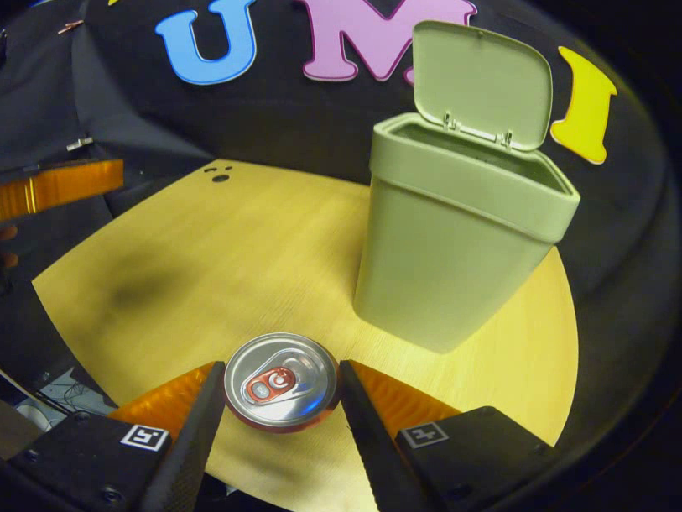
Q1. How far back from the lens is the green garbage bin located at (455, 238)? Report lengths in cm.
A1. The green garbage bin located at (455, 238) appears at a camera distance of 23.1 cm.

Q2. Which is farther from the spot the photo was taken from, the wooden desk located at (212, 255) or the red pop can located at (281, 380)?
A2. As for the wooden desk located at (212, 255) and the red pop can located at (281, 380), the farther away is the wooden desk.

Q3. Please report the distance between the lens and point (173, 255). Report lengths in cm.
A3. Point (173, 255) lies at roughly 43.5 cm from the camera.

